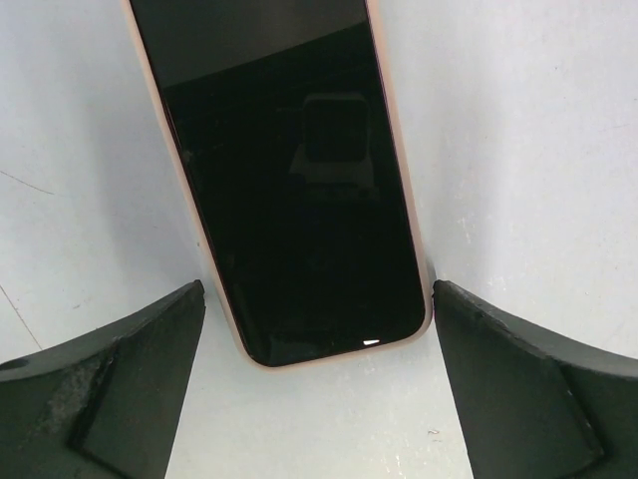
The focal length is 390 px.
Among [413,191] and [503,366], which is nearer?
[503,366]

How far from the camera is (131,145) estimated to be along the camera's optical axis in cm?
13.2

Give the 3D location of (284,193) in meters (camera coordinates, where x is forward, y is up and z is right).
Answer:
(0.127, 0.016, -0.012)

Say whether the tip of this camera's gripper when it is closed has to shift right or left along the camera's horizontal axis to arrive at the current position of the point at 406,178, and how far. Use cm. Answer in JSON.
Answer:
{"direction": "right", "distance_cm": 2.9}

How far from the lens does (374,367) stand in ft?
0.518

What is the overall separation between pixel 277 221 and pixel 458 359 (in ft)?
0.238

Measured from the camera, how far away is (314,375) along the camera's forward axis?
158mm

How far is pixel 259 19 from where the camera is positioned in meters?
0.113

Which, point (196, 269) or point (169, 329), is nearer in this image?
point (169, 329)

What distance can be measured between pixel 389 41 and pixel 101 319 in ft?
0.477

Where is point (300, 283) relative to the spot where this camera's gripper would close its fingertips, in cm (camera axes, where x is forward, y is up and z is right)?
(-1.3, 0.3, -0.6)

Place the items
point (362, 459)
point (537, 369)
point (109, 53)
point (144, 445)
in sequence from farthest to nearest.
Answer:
point (362, 459) → point (109, 53) → point (144, 445) → point (537, 369)

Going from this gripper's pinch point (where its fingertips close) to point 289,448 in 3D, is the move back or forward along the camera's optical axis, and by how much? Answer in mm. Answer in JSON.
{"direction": "forward", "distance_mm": 19}

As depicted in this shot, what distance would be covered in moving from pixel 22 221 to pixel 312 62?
4.62 inches

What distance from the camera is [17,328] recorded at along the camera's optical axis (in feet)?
0.495

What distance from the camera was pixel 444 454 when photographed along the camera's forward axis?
171mm

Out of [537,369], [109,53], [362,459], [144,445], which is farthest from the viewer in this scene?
[362,459]

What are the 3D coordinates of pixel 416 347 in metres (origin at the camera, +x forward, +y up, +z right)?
(0.156, -0.042, 0.037)

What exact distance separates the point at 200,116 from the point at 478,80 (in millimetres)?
91

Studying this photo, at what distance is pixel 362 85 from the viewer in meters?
0.118

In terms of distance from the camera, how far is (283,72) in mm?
117

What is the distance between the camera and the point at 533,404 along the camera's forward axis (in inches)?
3.07

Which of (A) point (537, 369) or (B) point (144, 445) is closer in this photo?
(A) point (537, 369)

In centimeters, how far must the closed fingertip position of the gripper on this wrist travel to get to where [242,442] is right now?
7.8

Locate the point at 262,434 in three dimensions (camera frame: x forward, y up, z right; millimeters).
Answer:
(166, -82, -26)

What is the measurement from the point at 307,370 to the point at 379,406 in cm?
3.5

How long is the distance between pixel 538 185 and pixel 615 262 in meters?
0.045
